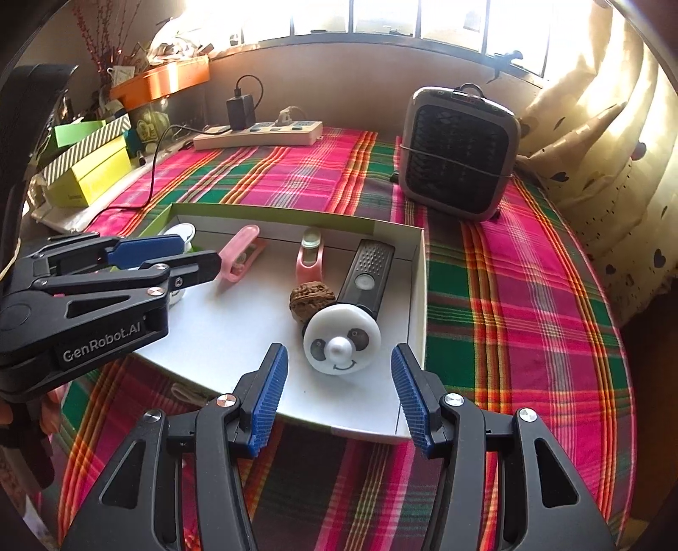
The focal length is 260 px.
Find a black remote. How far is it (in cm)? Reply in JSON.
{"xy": [363, 288], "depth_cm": 16.4}
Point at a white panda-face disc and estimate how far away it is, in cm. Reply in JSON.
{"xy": [342, 337], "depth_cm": 14.0}
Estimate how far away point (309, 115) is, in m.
0.51
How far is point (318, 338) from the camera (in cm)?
14.4
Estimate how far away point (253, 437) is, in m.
0.06
